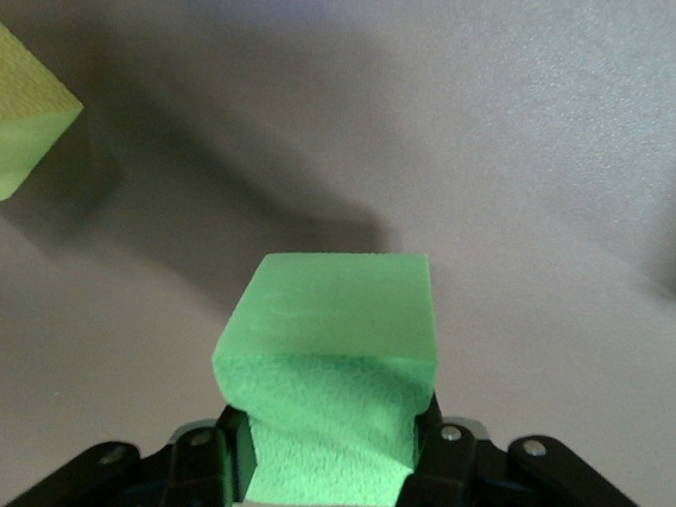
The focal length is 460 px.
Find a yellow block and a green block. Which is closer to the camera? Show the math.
Yellow block: at (30, 108), depth ≈ 16.9 cm
Green block: at (326, 349), depth ≈ 12.0 cm
Compare the depths: 12.0 < 16.9
Closer to the camera: green block
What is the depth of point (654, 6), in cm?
16.5
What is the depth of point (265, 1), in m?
0.174
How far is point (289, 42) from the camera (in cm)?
17.8
